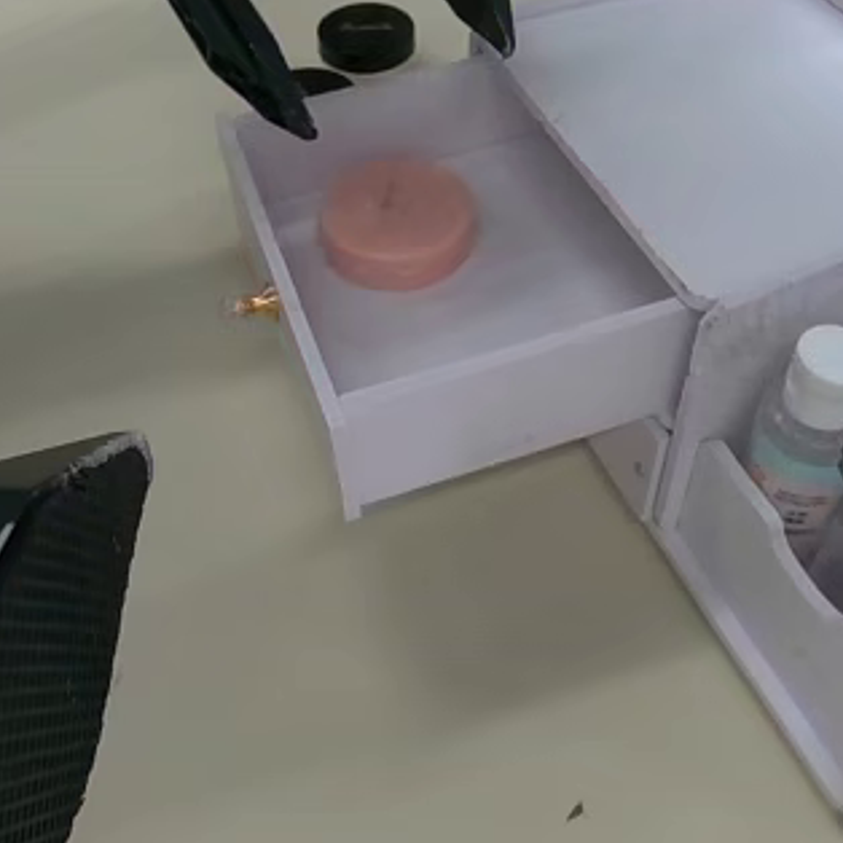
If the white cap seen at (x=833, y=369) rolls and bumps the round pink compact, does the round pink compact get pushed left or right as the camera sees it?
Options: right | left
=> left
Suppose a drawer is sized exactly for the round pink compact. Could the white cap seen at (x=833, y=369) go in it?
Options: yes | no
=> yes
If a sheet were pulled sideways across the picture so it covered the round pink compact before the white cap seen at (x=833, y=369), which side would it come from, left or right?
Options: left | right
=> left
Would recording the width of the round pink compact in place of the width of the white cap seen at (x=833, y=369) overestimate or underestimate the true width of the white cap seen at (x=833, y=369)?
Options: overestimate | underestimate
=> overestimate
